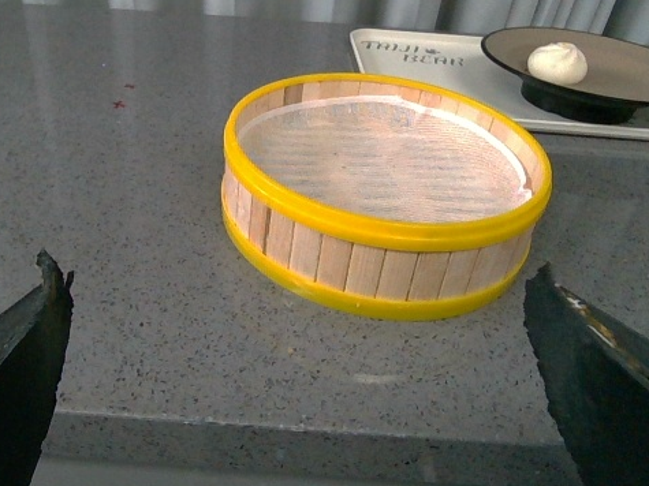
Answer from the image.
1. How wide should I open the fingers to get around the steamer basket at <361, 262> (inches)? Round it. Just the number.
7
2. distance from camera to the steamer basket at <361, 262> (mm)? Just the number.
299
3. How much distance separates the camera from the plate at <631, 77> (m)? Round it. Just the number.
0.58
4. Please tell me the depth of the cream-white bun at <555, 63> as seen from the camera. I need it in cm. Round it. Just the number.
54
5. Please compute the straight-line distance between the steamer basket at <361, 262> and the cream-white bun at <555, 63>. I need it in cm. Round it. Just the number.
39
